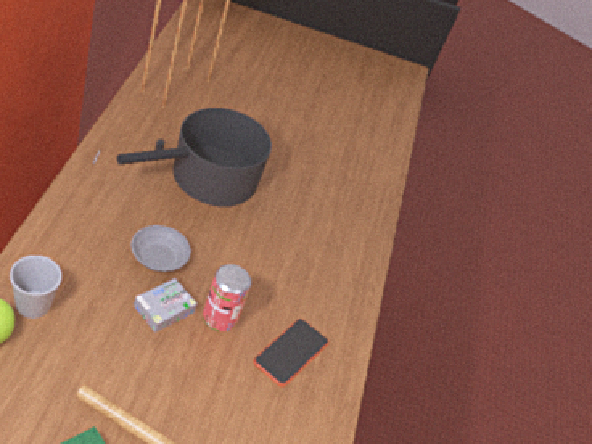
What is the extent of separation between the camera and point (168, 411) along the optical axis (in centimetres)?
135.8

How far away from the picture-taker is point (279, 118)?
78.98 inches

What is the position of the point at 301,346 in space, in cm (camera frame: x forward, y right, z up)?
(152.5, 0.7, -22.9)

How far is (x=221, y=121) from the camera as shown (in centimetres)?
180.7

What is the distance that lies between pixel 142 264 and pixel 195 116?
0.396 m

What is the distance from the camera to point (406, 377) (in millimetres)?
2600

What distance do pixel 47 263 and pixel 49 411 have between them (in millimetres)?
263

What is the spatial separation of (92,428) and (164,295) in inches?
12.16

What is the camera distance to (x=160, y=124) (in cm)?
186.6

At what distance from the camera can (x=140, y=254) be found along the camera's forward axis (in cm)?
156.5

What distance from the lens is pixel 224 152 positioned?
1.854m

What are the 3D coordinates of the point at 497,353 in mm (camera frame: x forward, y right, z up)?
(2781, 638, -419)

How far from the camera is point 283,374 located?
4.825 feet
